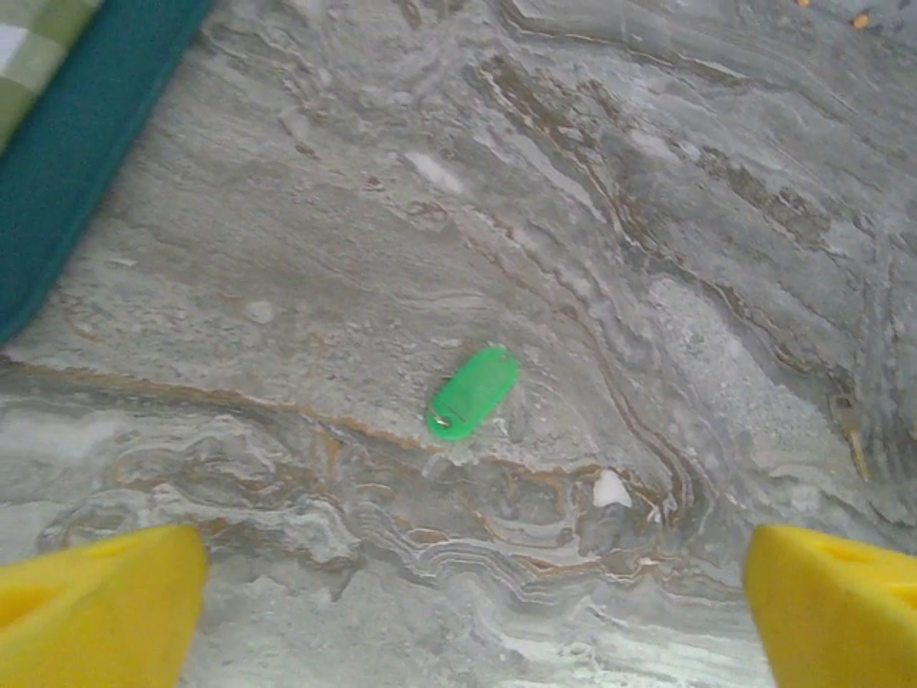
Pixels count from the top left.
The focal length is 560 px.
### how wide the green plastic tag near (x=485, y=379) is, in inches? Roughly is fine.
About 1 in across.

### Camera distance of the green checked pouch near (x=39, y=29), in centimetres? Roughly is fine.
22 cm from the camera.

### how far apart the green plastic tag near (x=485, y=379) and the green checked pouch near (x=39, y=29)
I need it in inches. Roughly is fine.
About 9 in.

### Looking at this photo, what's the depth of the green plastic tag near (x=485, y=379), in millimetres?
Its depth is about 260 mm.

